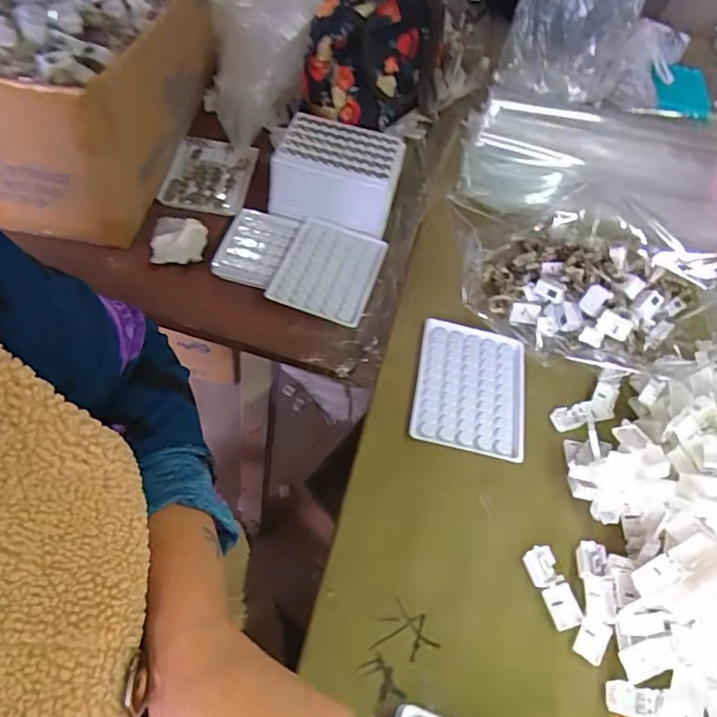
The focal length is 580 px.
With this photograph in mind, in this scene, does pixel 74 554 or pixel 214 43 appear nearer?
pixel 74 554

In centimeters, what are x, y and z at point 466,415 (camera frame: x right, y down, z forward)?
(9.1, 4.8, 48.5)

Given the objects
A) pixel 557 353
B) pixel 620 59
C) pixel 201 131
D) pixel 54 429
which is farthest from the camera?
pixel 620 59

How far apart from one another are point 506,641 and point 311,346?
0.987ft

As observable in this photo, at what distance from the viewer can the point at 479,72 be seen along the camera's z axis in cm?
76.3

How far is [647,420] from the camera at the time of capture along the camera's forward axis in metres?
0.494

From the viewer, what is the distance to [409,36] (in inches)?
27.68

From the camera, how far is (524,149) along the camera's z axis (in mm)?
696

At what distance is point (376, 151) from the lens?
630 millimetres

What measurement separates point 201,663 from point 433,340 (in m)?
0.341

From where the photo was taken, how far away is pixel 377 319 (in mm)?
594

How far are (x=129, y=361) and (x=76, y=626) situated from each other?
16.6 centimetres

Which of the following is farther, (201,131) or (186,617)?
(201,131)

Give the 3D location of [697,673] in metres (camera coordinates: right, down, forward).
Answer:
(0.219, 0.203, 0.371)

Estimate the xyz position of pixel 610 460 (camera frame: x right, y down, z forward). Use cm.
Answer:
(19.0, 7.7, 43.3)

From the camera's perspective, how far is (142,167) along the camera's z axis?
0.566 meters

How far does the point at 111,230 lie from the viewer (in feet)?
1.886

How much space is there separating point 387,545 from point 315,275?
28.1 centimetres

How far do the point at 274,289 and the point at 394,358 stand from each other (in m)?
0.144

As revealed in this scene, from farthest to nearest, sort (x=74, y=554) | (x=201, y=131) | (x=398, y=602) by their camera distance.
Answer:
(x=201, y=131) > (x=398, y=602) > (x=74, y=554)

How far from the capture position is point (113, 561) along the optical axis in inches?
9.98

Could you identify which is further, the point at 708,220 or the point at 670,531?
the point at 708,220

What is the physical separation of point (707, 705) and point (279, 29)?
2.286ft
